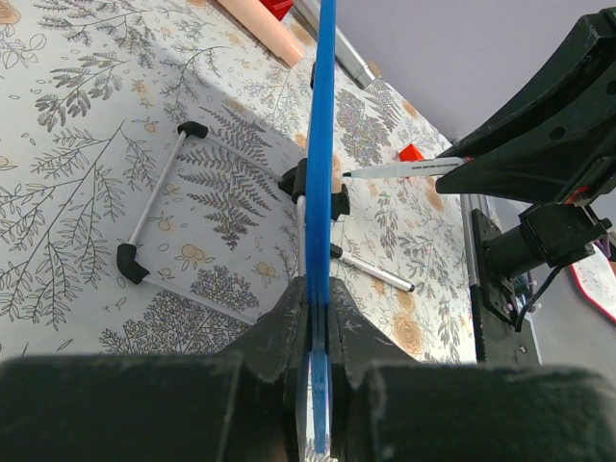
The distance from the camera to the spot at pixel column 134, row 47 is 0.361 m.
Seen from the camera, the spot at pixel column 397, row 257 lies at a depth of 0.452 m.
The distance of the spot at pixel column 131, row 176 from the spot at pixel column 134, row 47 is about 0.142 m.
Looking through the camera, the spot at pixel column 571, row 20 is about 0.645 m away.
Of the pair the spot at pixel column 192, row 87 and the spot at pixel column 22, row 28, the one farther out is the spot at pixel column 192, row 87.
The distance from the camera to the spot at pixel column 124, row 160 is 0.294 m.
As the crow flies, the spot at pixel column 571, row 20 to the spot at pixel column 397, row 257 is 0.527 m.
